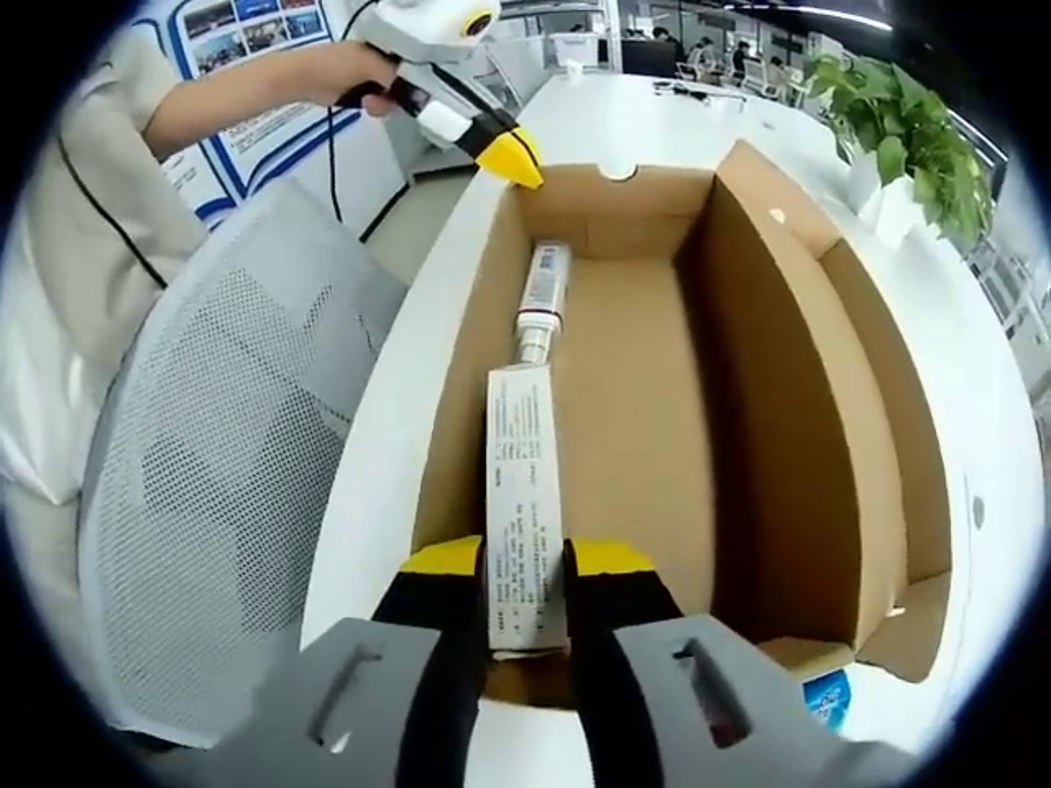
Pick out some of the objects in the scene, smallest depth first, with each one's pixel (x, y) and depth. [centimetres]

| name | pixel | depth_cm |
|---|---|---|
| open cardboard box | [739, 404] | 17.6 |
| white tube | [539, 319] | 21.3 |

